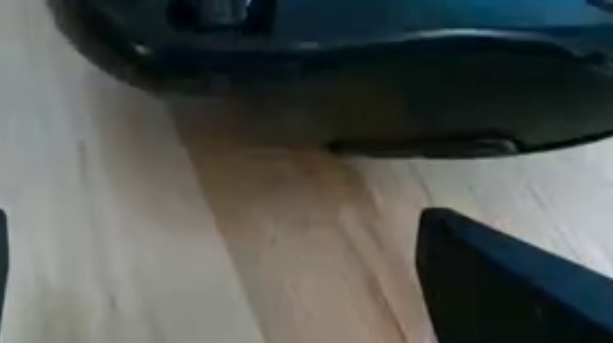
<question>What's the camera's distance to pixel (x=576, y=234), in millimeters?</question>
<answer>141</answer>
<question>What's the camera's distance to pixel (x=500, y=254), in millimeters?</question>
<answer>94</answer>
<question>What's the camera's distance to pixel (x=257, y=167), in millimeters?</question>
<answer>138</answer>
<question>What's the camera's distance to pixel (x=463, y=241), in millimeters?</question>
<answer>99</answer>
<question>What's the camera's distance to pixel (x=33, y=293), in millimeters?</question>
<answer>123</answer>
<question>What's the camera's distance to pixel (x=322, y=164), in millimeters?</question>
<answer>140</answer>
